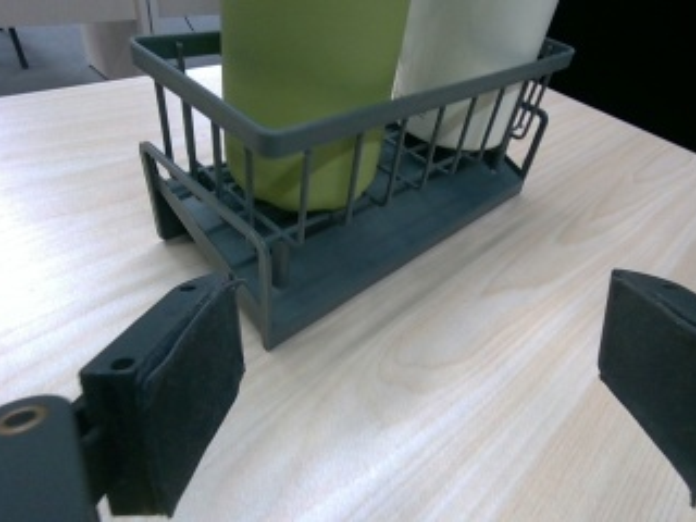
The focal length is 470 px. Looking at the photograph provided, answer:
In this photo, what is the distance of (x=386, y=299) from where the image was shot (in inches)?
9.68

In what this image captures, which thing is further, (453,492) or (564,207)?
(564,207)

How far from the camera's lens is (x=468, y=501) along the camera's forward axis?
0.172 meters

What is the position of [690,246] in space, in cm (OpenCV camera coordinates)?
(24.8, -1.0, 32.2)

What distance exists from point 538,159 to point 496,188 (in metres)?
0.101

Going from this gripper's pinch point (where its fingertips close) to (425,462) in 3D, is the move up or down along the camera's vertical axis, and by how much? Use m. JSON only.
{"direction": "down", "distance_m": 0.071}

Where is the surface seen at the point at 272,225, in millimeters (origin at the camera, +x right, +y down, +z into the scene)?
(-31, -15, 203)

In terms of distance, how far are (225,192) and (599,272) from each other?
22.7 cm

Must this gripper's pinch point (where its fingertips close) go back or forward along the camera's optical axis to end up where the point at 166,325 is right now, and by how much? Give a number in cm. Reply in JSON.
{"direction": "back", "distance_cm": 3.5}

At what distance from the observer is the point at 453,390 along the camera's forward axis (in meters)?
0.208

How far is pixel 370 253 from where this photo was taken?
24.6 cm

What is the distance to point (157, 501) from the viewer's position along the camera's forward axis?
71 mm

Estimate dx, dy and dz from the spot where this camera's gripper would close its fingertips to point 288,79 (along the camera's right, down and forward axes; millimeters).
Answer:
(-39, -71, 54)

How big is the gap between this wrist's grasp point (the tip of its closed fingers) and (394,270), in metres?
0.148

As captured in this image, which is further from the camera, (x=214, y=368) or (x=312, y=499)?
(x=312, y=499)

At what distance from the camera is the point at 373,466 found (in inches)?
7.01

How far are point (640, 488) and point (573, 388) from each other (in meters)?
0.048

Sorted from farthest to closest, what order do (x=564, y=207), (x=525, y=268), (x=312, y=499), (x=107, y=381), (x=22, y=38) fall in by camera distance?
(x=22, y=38)
(x=564, y=207)
(x=525, y=268)
(x=312, y=499)
(x=107, y=381)

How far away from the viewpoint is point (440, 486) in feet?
0.574

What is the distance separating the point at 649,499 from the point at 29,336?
26.2cm

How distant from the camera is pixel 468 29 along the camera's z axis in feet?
0.761

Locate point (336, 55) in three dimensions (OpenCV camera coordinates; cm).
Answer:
(-0.4, -7.0, 16.2)

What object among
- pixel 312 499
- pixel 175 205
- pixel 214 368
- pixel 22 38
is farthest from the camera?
pixel 22 38

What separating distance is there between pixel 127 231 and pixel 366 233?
12.8cm

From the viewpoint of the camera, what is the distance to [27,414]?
64 millimetres

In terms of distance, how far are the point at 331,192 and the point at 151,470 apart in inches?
5.79

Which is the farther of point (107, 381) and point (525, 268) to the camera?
point (525, 268)
